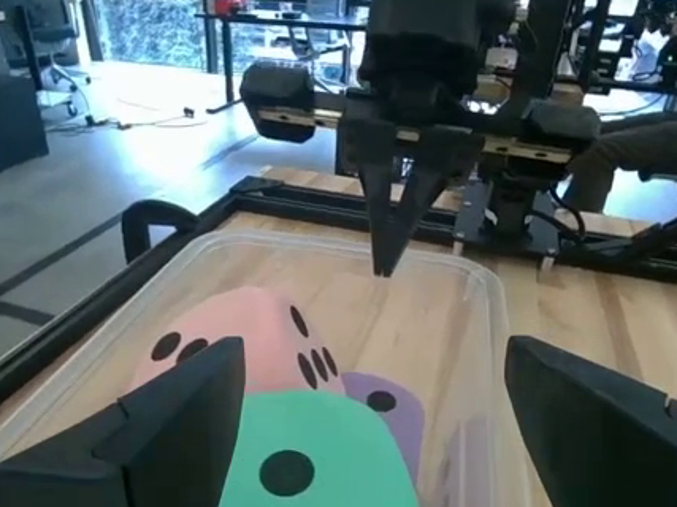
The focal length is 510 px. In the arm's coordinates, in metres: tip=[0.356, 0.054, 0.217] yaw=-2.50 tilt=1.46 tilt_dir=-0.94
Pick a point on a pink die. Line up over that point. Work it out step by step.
Pink die: pixel (289, 358)
Spot straight below the gripper: below the picture
Gap right in the picture ≈ -0.027 m
Gap up in the picture ≈ 0.081 m
Picture right, in the arm's axes = (cos(yaw), sin(yaw)) = (cos(-2.50), sin(-2.50)) = (-0.801, -0.598)
Picture up, in the arm's axes = (-sin(yaw), cos(yaw)) = (0.598, -0.801)
Move = gap right × picture right + gap up × picture up = -0.027 × (-0.801, -0.598) + 0.081 × (0.598, -0.801) = (0.070, -0.049) m
Goal = tip + move = (0.356, 0.054) + (0.070, -0.049) = (0.426, 0.005) m
Distance to move = √(0.070² + (-0.049)²) = 0.085 m
Already lined up (within 0.02 m)? 0.085 ≥ 0.02, so no
